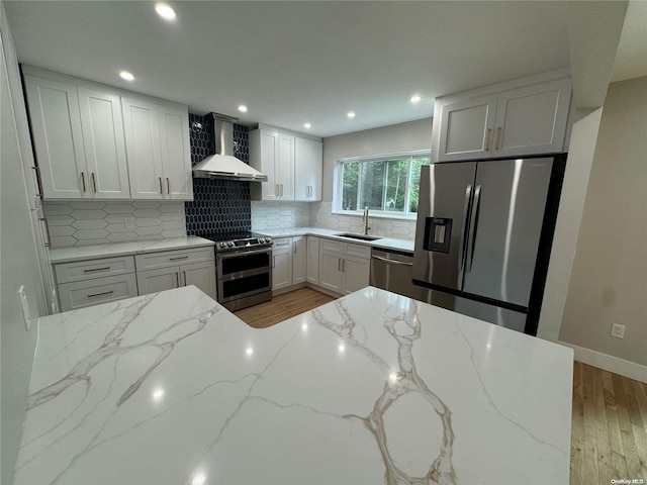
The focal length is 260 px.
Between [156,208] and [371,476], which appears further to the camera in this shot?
[156,208]

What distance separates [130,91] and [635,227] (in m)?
4.48

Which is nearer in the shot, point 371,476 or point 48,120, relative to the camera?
point 371,476

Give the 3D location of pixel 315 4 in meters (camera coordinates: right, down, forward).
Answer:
(-0.04, -1.19, 1.29)

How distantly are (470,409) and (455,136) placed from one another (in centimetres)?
237

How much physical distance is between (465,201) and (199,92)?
2.57 m

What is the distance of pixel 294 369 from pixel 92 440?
460 millimetres

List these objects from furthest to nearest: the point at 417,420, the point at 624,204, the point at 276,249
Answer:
the point at 276,249
the point at 624,204
the point at 417,420

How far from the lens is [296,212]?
443 cm

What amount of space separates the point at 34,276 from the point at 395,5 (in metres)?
2.05

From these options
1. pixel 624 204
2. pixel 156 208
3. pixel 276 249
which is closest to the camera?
pixel 624 204

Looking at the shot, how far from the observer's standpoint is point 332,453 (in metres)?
0.52

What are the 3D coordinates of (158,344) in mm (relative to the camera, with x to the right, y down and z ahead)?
(-570, 350, 891)

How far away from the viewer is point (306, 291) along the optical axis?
393cm

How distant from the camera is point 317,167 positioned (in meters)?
4.18

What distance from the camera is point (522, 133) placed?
203 cm

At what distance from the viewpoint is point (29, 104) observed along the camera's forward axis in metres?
1.99

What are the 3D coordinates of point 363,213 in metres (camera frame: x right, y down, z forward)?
(0.60, -0.44, 3.91)

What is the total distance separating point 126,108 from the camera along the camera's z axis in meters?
2.42

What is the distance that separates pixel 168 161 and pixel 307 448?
301 cm

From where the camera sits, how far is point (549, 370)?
80 centimetres

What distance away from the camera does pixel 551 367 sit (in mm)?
818

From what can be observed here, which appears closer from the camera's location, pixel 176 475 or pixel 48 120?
pixel 176 475
